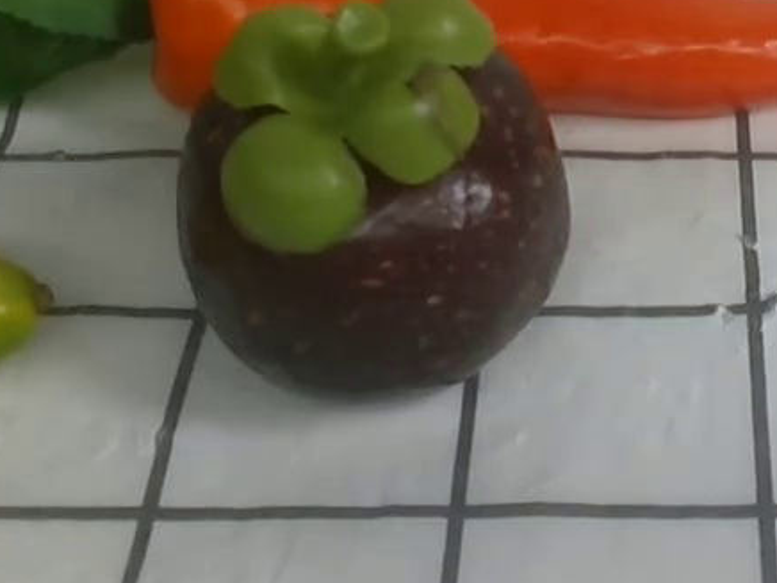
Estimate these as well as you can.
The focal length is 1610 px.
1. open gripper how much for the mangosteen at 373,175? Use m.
0.062 meters
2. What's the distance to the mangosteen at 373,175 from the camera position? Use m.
0.247 meters
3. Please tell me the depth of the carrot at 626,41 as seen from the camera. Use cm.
31.8 centimeters
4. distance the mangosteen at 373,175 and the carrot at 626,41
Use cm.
8.4 centimeters
